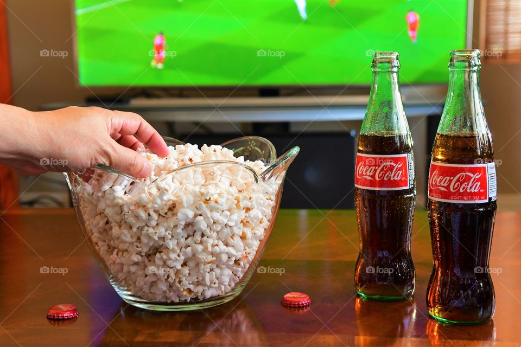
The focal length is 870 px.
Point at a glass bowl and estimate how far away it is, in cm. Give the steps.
Location: (183, 224)
Endpoints: (91, 249), (279, 200)
Span in the image = √((279 - 91)² + (249 - 200)²) = 194 px
True span ≈ 18.4 cm
Depth = focal length × true span / span in the image = 870 × 18.4 / 194 = 82.5 cm
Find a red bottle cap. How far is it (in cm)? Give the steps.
Location: (62, 312)
Endpoints: (47, 313), (77, 310)
Span in the image = √((77 - 47)² + (313 - 310)²) = 30 px
True span ≈ 2.8 cm
Depth = focal length × true span / span in the image = 870 × 2.8 / 30 = 81.2 cm
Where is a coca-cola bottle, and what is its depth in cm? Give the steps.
Location: (461, 201)
Endpoints: (459, 323), (463, 52)
Span in the image = √((463 - 459)² + (323 - 52)²) = 271 px
True span ≈ 25.7 cm
Depth = focal length × true span / span in the image = 870 × 25.7 / 271 = 82.5 cm
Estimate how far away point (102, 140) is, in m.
0.831
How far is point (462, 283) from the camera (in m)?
0.834
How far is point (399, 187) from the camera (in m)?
0.874
